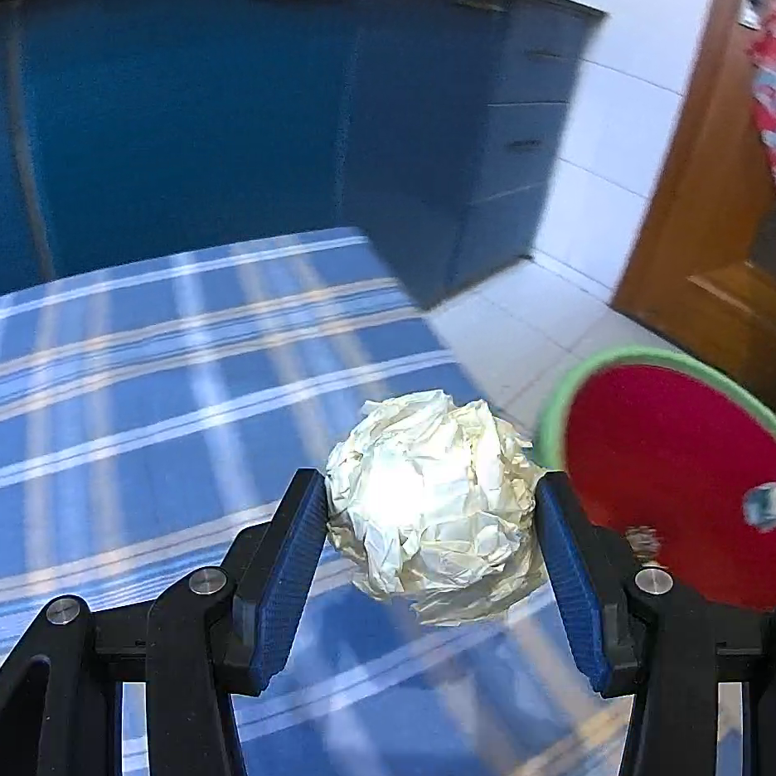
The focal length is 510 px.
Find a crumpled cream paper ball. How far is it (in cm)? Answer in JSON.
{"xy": [440, 497], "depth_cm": 10.0}
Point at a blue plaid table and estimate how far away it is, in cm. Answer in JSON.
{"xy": [117, 364], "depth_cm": 26.3}
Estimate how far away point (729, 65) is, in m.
0.892
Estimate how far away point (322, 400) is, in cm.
27.3
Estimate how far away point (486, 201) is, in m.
1.180
